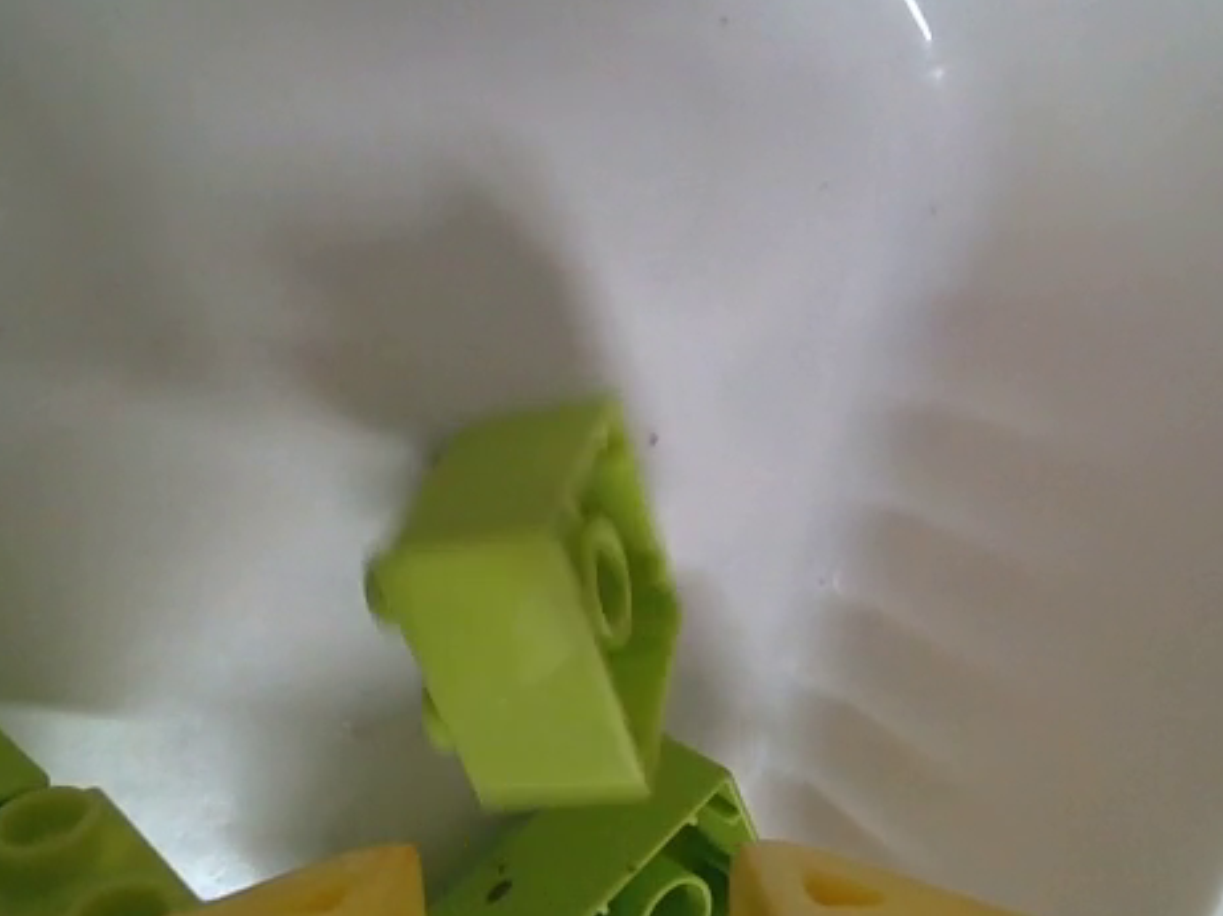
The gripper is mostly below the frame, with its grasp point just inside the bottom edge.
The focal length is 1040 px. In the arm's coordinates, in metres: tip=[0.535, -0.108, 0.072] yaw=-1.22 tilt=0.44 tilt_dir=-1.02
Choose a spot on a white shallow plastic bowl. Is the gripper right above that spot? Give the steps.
White shallow plastic bowl: at (959, 203)
Where the gripper would land: (511, 788)
Error right in the picture ~ 0.074 m
Error up in the picture ~ 0.054 m
Picture right, in the arm's axes = (cos(yaw), sin(yaw)) = (cos(-1.22), sin(-1.22)) = (0.344, -0.939)
Picture up, in the arm's axes = (-sin(yaw), cos(yaw)) = (0.939, 0.344)
Move = error right * picture right + error up * picture up = 0.074 * (0.344, -0.939) + 0.054 * (0.939, 0.344) = (0.076, -0.051) m
New position = tip + move = (0.535, -0.108) + (0.076, -0.051) = (0.611, -0.159) m
Distance to move = sqrt(0.076**2 + (-0.051)**2) = 0.092 m
Lined up (within 0.02 m)? 0.092 >= 0.02, so no
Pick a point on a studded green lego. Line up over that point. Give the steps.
Studded green lego: at (523, 580)
Where the gripper would land: (511, 788)
Error right in the picture ~ 0.001 m
Error up in the picture ~ 0.024 m
Picture right, in the arm's axes = (cos(yaw), sin(yaw)) = (cos(-1.22), sin(-1.22)) = (0.344, -0.939)
Picture up, in the arm's axes = (-sin(yaw), cos(yaw)) = (0.939, 0.344)
Move = error right * picture right + error up * picture up = 0.001 * (0.344, -0.939) + 0.024 * (0.939, 0.344) = (0.023, 0.007) m
New position = tip + move = (0.535, -0.108) + (0.023, 0.007) = (0.558, -0.101) m
Distance to move = sqrt(0.023**2 + 0.007**2) = 0.024 m
Lined up already (within 0.02 m)? 0.024 >= 0.02, so no
